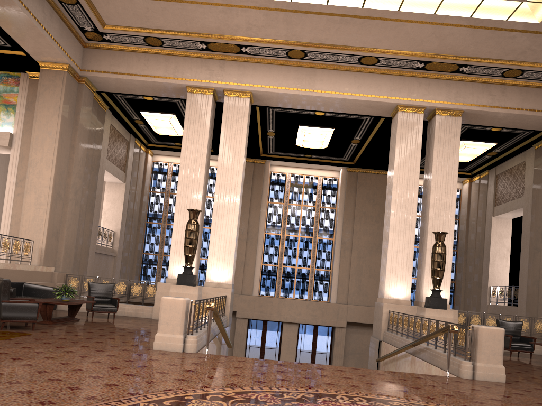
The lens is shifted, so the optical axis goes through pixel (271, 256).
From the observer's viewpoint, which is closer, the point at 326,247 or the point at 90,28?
the point at 90,28

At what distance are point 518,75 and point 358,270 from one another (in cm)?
920

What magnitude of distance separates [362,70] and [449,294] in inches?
254

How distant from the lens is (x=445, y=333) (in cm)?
805

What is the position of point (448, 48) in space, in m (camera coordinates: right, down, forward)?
(4.33, -5.09, 11.40)

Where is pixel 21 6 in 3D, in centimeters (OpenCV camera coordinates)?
(-516, -518, 966)

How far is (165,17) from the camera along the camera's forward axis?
11179 millimetres

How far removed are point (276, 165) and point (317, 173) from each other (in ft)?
5.94

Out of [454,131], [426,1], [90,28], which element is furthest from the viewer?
[454,131]

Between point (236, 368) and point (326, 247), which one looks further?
point (326, 247)

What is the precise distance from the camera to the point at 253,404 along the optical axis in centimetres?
437

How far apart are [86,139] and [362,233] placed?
11.1m

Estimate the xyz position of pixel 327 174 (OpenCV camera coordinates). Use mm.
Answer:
(2442, -3513, 20017)

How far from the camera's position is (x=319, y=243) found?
19.9 m

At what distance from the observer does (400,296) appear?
1237cm

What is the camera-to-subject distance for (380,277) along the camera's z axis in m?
13.0

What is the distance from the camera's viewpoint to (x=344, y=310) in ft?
61.3

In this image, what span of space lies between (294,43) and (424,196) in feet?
17.7

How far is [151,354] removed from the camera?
21.6 feet

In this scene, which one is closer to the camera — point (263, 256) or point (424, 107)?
point (424, 107)

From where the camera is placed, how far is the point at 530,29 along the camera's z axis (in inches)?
406

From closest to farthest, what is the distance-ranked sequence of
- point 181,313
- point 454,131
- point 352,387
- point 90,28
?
point 352,387 < point 181,313 < point 90,28 < point 454,131

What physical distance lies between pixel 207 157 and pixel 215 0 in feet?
12.8
